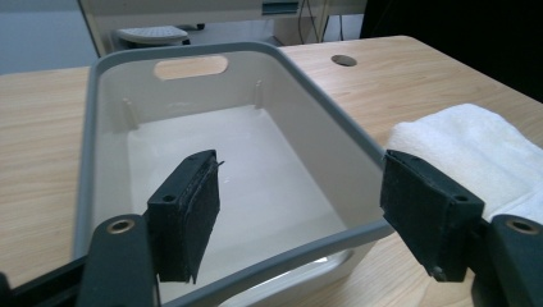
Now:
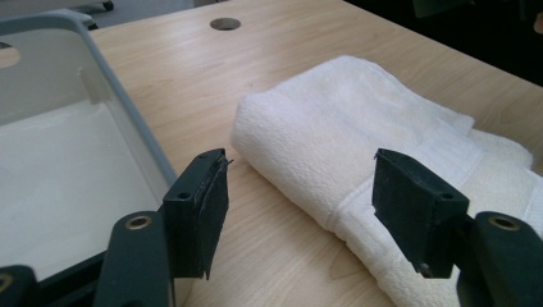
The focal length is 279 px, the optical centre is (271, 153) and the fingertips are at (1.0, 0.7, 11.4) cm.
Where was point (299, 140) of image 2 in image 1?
[451, 163]
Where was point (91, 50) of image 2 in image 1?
[293, 71]
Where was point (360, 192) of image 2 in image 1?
[506, 210]
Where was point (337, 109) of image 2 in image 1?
[472, 145]
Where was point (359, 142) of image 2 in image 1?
[500, 173]
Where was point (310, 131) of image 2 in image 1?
[460, 157]
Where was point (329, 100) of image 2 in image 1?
[464, 137]
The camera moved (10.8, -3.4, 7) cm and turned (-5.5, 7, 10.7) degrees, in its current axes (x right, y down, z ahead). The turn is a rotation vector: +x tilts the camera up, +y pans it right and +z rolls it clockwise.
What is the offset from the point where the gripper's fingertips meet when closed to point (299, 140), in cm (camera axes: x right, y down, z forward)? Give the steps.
In image 1: (451, 163)
Lens distortion: small
With the camera's turn undone = (451, 163) rotated by (5.5, -7, -10.7) degrees = (404, 108)
Shift in x = 404 - 299 = 105 px
Pixels from centre = 404 - 271 = 133 px
Depth = (focal length * move right - pixels from centre * move ahead) / shift = (279 * 10.8 - 133 * 7) / 105 = (3013.2 - 931) / 105 = 2082.2 / 105 = 19.8 cm
Right of the camera = (x - centre x) * depth / focal length = (299 - 271) * 19.8 / 279 = 2.0 cm
Down from the camera = (y - centre y) * depth / focal length = (140 - 153) * 19.8 / 279 = -0.9 cm
From the fingertips = (right, down, depth) - fingertips = (2.0, -0.9, 19.8) - (1.0, 0.7, 11.4) = (1.0, -1.6, 8.4) cm
Is that point where the fingertips would close? no
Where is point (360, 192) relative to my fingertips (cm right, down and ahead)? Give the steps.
In image 1: (506, 210)
Lens distortion: small
With the camera's turn undone = (506, 210) rotated by (5.5, -7, -10.7) degrees = (455, 142)
Shift in x = 455 - 360 = 95 px
Pixels from centre = 455 - 271 = 184 px
Depth = (focal length * move right - pixels from centre * move ahead) / shift = (279 * 10.8 - 184 * 7) / 95 = (3013.2 - 1288) / 95 = 1725.2 / 95 = 18.2 cm
Right of the camera = (x - centre x) * depth / focal length = (360 - 271) * 18.2 / 279 = 5.8 cm
Down from the camera = (y - centre y) * depth / focal length = (192 - 153) * 18.2 / 279 = 2.5 cm
From the fingertips = (right, down, depth) - fingertips = (5.8, 2.5, 18.2) - (1.0, 0.7, 11.4) = (4.8, 1.8, 6.8) cm
Is that point where the fingertips would close? no
